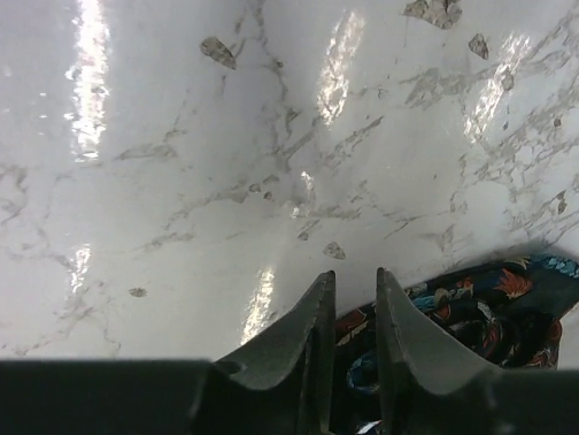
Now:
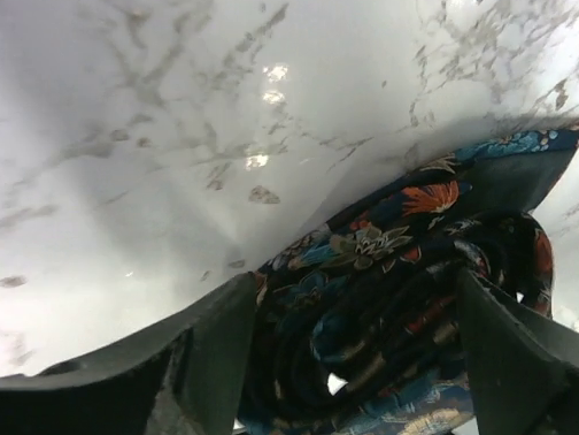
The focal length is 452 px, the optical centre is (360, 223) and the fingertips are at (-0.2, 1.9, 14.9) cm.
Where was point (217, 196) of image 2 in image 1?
[303, 245]
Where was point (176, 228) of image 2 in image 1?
[266, 267]
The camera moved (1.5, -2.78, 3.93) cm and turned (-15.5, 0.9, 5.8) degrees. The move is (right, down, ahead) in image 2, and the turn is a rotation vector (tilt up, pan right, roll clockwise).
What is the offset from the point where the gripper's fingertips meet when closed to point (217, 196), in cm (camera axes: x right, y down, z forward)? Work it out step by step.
Match in image 1: (303, 245)
Lens distortion: small
Corrected for the turn = (303, 245) rotated by (15.5, -0.9, -5.8) degrees = (291, 127)
Parallax in x = 291 - 217 = 74 px
Pixels from centre = 291 - 360 = -69 px
Depth = (focal length × move right - pixels from centre × move ahead) / parallax = (452 × 1.5 - (-69) × 3.93) / 74 = (678 - (-271.17)) / 74 = 949.17 / 74 = 12.8 cm
Right of the camera = (x - centre x) × depth / focal length = (217 - 360) × 12.8 / 452 = -4.0 cm
Down from the camera = (y - centre y) × depth / focal length = (196 - 223) × 12.8 / 452 = -0.8 cm
Offset = (right, down, depth) - fingertips = (-4.0, -0.8, 12.8) - (-0.2, 1.9, 14.9) = (-3.8, -2.7, -2.1) cm
If I closed now, would that point be between the fingertips? no
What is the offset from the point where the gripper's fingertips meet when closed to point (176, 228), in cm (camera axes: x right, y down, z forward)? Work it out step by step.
Match in image 1: (266, 267)
Lens distortion: small
Corrected for the turn = (266, 267) rotated by (15.5, -0.9, -5.8) degrees = (257, 154)
Parallax in x = 257 - 176 = 81 px
Pixels from centre = 257 - 360 = -103 px
Depth = (focal length × move right - pixels from centre × move ahead) / parallax = (452 × 1.5 - (-103) × 3.93) / 81 = (678 - (-404.79)) / 81 = 1082.79 / 81 = 13.4 cm
Right of the camera = (x - centre x) × depth / focal length = (176 - 360) × 13.4 / 452 = -5.5 cm
Down from the camera = (y - centre y) × depth / focal length = (228 - 223) × 13.4 / 452 = 0.1 cm
Offset = (right, down, depth) - fingertips = (-5.5, 0.1, 13.4) - (-0.2, 1.9, 14.9) = (-5.3, -1.8, -1.5) cm
If I closed now, would that point be between the fingertips? no
